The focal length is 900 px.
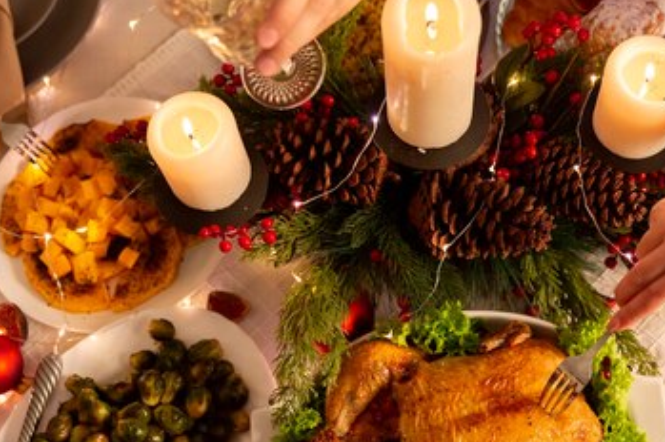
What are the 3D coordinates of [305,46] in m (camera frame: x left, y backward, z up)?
(0.03, -1.18, 0.22)

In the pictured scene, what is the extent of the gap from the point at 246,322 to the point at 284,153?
0.30 m

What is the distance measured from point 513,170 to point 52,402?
2.29 feet

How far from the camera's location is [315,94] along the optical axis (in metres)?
1.17

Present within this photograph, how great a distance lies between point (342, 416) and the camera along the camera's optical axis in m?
1.11

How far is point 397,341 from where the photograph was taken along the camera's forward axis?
45.4 inches

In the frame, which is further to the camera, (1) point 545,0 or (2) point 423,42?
(1) point 545,0

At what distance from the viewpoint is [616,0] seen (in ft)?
4.12

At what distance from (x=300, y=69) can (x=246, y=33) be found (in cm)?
20

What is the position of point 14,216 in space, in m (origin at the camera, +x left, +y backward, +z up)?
(0.45, -1.34, 0.01)

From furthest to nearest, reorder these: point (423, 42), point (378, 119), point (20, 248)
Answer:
point (20, 248) → point (378, 119) → point (423, 42)

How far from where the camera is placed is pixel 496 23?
4.43 ft

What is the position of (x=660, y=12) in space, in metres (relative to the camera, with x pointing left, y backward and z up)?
(-0.46, -1.25, 0.30)

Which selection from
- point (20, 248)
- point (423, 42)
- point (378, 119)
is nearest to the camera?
point (423, 42)

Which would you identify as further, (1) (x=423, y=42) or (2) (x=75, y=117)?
(2) (x=75, y=117)

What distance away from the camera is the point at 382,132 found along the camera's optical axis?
104cm

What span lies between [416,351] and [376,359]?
66 millimetres

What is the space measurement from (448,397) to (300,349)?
7.7 inches

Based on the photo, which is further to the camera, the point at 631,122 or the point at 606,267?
the point at 606,267

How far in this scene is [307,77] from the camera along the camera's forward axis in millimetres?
1172

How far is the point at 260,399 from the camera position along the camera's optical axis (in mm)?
1226

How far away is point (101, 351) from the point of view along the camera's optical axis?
50.1 inches

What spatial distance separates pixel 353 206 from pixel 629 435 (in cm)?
46
